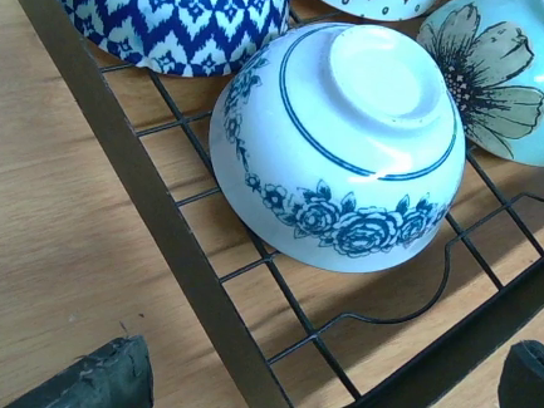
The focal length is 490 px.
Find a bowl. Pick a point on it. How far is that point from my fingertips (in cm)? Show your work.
Where the fingertips would meet: at (324, 367), depth ≈ 9.5 cm
Bowl: at (338, 139), depth ≈ 17.3 cm
Ahead = object depth - fingertip depth = 17.3 - 9.5 = 7.8 cm
Right of the fingertips ≈ 0.5 cm
Down from the fingertips ≈ -5.3 cm
Straight-line distance = sqrt(ahead^2 + right^2 + down^2) = sqrt(7.8^2 + 0.5^2 + (-5.3)^2) = 9.4 cm
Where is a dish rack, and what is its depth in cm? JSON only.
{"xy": [348, 388], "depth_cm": 18.9}
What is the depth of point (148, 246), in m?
0.209
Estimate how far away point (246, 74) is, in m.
0.195
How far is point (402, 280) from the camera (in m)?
0.241
